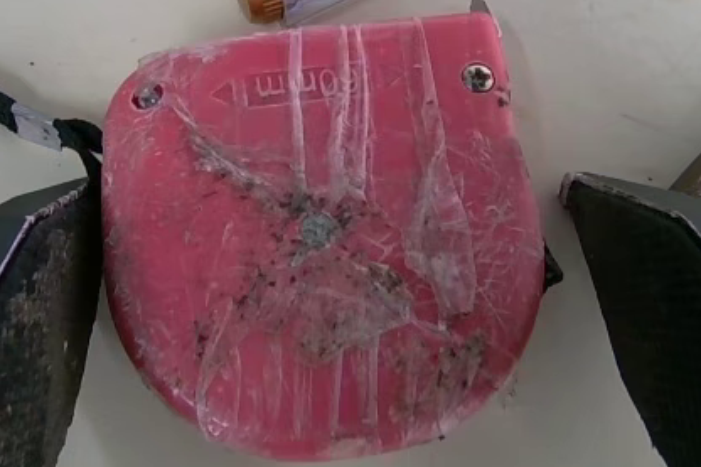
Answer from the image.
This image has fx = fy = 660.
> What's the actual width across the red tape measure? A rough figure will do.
~6 cm.
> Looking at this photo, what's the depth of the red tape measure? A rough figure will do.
~8 cm.
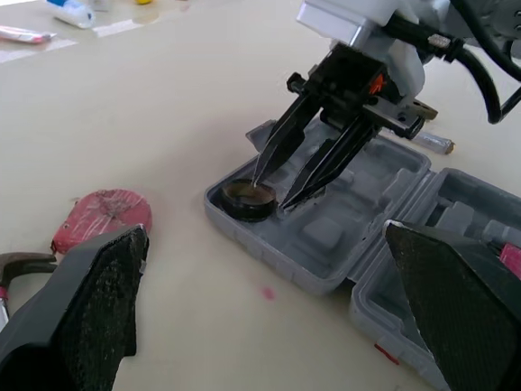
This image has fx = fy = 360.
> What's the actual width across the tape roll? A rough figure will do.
~4 cm.
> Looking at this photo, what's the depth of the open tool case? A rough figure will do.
~25 cm.
